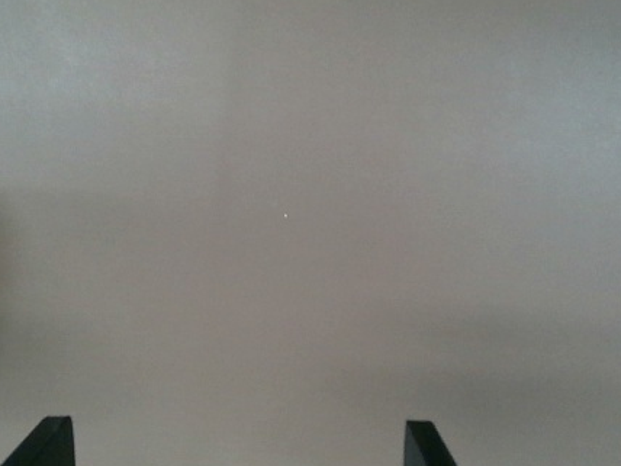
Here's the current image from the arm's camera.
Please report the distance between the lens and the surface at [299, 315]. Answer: 61.0 centimeters.
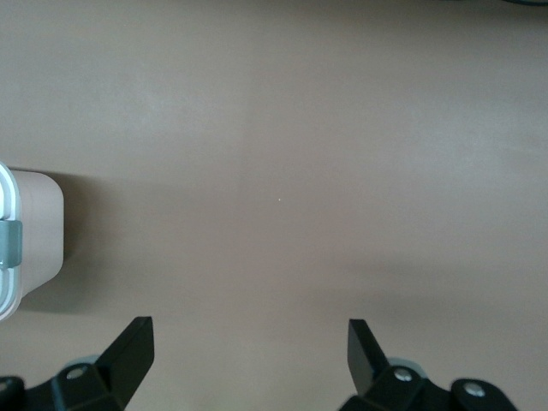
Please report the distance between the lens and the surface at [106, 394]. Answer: 9.6 centimeters.
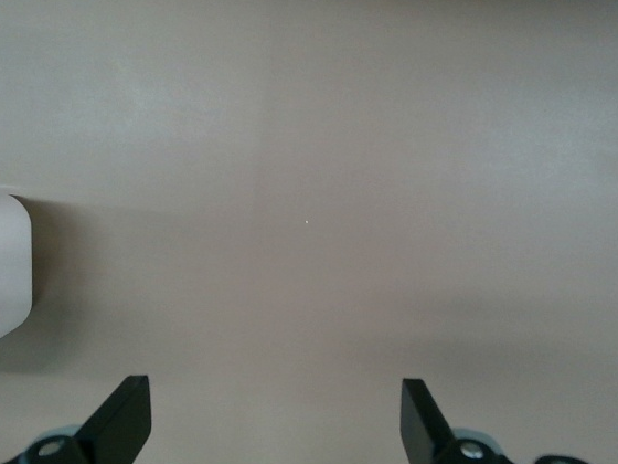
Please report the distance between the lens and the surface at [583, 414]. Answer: 63.0 centimeters.
